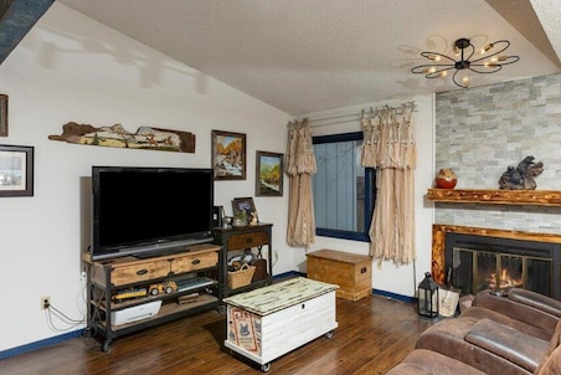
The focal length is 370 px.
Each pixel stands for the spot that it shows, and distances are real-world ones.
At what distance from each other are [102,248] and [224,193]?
64.7 inches

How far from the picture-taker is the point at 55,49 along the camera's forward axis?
323 centimetres

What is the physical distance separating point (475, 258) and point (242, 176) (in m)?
2.82

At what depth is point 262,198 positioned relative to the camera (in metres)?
4.98

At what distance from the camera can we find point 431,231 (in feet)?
13.0

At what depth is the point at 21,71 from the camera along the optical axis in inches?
121

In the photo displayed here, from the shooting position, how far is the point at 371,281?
448cm

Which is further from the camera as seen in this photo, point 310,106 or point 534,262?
point 310,106

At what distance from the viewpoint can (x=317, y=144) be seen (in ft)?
16.9

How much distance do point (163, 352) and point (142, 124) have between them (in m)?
2.14

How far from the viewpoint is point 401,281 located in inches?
166

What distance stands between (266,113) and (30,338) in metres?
3.45

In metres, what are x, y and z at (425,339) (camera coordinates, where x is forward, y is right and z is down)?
(2.11, 0.86, 0.90)

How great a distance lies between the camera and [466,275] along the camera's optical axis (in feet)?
12.2

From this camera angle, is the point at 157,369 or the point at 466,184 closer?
the point at 157,369

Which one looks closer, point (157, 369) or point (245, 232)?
point (157, 369)

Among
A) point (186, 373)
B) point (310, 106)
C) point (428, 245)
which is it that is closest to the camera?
point (186, 373)

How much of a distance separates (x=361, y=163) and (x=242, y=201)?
1550 millimetres

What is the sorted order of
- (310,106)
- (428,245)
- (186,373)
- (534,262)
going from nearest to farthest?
1. (186,373)
2. (534,262)
3. (428,245)
4. (310,106)

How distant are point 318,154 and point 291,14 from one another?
100 inches

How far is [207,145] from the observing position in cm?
432

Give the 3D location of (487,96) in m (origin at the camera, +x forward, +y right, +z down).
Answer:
(3.57, 2.07, -0.91)

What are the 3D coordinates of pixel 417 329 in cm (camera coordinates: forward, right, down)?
(337, 129, 133)
